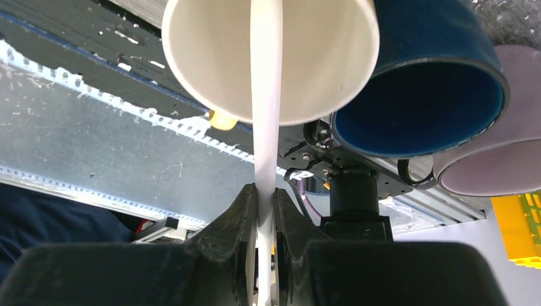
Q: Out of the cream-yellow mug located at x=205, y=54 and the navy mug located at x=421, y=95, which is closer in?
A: the cream-yellow mug
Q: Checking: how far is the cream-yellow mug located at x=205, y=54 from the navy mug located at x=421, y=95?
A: 0.155 metres
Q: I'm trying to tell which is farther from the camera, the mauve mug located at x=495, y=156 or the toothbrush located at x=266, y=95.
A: the mauve mug
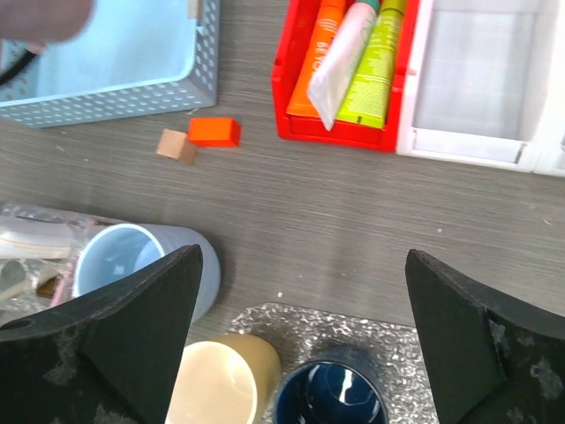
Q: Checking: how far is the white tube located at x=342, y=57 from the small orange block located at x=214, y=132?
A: 0.157 metres
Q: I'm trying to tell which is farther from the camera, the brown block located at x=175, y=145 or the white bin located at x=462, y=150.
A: the brown block
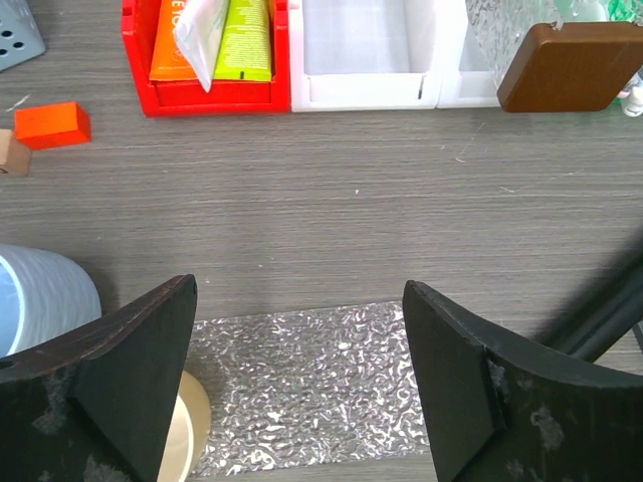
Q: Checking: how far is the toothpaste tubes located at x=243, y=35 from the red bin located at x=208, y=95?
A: 0.057 metres
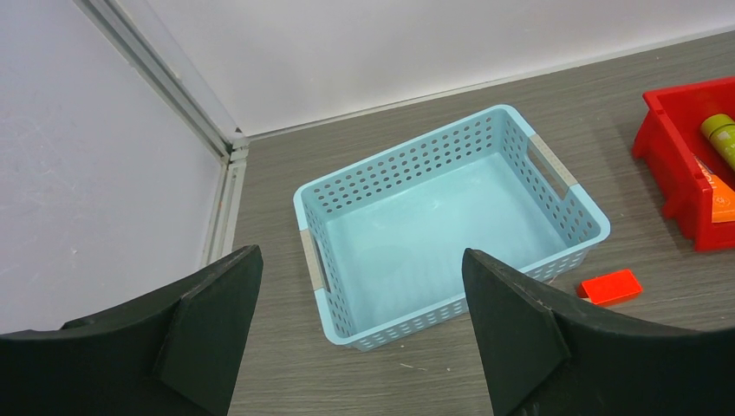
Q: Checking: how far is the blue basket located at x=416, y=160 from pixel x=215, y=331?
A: 0.417 metres
